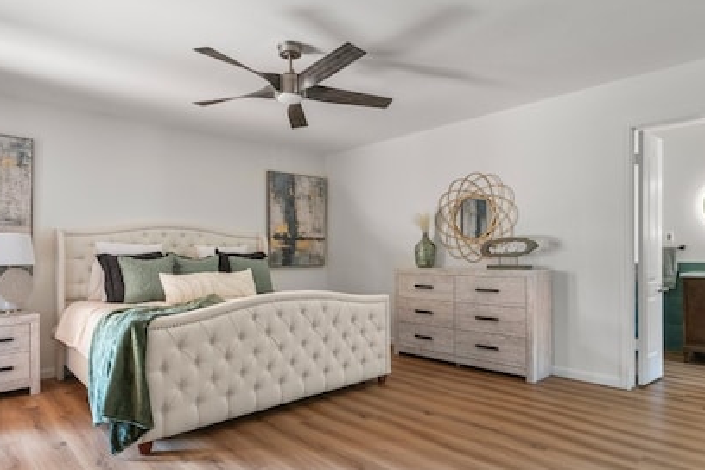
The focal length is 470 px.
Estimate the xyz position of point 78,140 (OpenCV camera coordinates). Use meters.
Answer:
(-2.44, -0.82, 4.15)

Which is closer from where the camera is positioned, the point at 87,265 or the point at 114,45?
the point at 114,45

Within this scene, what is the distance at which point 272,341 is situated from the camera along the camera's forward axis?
289 cm

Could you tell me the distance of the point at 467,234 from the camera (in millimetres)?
4644

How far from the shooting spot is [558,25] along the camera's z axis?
2.79m

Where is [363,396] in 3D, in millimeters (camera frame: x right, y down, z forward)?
(77, 1186, 3354)

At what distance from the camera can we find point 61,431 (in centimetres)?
265

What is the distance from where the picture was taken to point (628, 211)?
3.60 meters

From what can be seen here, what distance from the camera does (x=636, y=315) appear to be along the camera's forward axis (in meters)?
3.62

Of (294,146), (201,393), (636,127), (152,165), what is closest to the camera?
(201,393)

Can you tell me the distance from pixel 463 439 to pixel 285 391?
44.6 inches

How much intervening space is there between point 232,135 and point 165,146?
2.38ft

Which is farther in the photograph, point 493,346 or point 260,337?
point 493,346

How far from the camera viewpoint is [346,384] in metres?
3.35

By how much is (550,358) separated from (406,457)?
213 cm

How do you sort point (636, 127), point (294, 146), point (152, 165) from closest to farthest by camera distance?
1. point (636, 127)
2. point (152, 165)
3. point (294, 146)

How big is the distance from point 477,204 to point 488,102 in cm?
94

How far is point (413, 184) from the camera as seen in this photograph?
17.0 ft

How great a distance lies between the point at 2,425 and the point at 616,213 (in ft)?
14.6

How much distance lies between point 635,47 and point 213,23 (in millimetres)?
2595

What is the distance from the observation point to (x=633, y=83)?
3.63 m

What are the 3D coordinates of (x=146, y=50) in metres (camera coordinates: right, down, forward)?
(-1.30, -1.15, 2.99)
